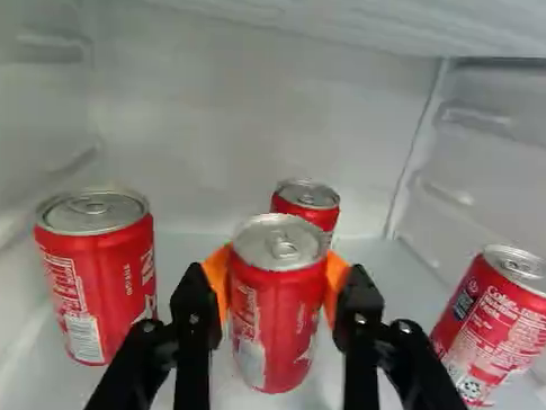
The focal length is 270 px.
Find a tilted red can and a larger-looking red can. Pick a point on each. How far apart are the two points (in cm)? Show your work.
Tilted red can: pixel (506, 320), depth ≈ 15.6 cm
Larger-looking red can: pixel (96, 279), depth ≈ 14.3 cm
Difference in the image plane ≈ 23.3 cm
Depth difference = 15.6 - 14.3 = 1.3 cm
Total distance = √(difference in the image plane² + depth difference²) = √(23.3² + 1.3²) = 23.3 cm
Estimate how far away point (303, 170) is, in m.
0.33
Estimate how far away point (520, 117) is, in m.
0.24
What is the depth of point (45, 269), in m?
0.14
